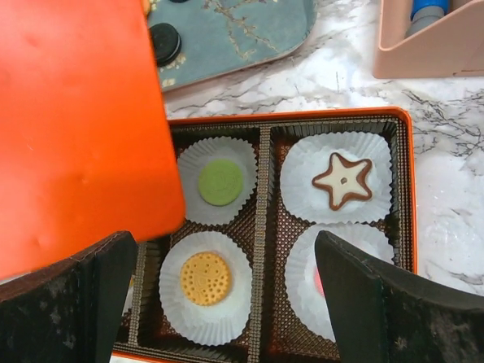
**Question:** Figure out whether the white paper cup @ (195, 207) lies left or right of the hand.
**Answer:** Left

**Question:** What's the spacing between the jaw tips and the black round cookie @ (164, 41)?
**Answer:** Approximately 28.4 centimeters

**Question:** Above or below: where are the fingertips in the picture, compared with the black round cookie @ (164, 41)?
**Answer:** Below

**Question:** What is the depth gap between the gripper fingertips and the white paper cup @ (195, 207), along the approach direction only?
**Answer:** Approximately 10.9 centimeters

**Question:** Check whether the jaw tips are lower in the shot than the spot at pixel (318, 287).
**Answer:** No

